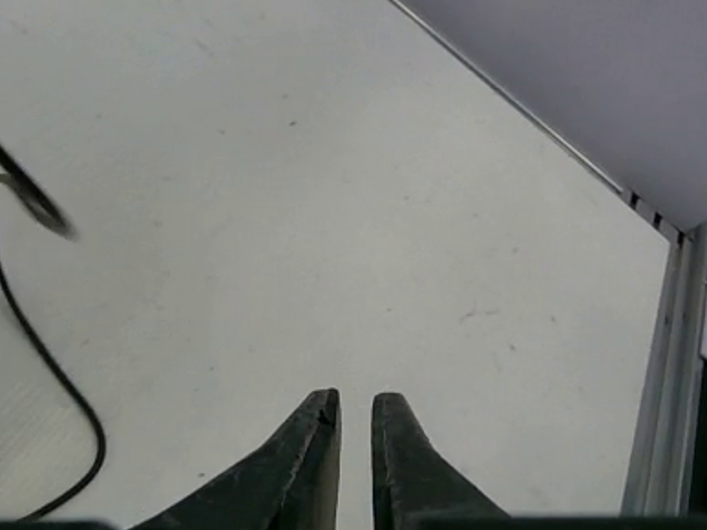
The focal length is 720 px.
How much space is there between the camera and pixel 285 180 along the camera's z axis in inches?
17.00

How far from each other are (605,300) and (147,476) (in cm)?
36.2

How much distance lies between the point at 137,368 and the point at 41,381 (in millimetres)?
41

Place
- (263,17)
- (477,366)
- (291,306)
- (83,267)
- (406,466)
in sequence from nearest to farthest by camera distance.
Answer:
1. (406,466)
2. (83,267)
3. (291,306)
4. (477,366)
5. (263,17)

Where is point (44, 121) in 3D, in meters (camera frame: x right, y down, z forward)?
(-0.155, -0.071, 0.372)

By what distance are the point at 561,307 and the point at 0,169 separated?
35.2cm

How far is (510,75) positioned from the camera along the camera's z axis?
66.2cm

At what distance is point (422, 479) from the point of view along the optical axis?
0.300ft

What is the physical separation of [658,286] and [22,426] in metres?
0.48

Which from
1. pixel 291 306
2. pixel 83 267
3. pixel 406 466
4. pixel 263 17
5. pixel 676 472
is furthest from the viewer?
pixel 263 17

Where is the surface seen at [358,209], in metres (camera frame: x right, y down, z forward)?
(0.004, -0.034, 0.448)

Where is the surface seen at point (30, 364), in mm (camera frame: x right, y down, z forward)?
(-135, 42, 302)

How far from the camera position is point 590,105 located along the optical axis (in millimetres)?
651

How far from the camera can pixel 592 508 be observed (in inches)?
16.09

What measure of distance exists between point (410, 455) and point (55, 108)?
0.34 metres

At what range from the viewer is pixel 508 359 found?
443 millimetres

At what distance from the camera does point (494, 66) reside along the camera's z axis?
66.4 cm

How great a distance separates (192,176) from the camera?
0.40 metres

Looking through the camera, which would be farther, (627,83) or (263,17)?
(627,83)

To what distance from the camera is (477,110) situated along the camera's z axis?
575 millimetres

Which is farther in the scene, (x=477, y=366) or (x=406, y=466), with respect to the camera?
(x=477, y=366)

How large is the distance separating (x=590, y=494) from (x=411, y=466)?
362 mm

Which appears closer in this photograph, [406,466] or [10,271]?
[406,466]
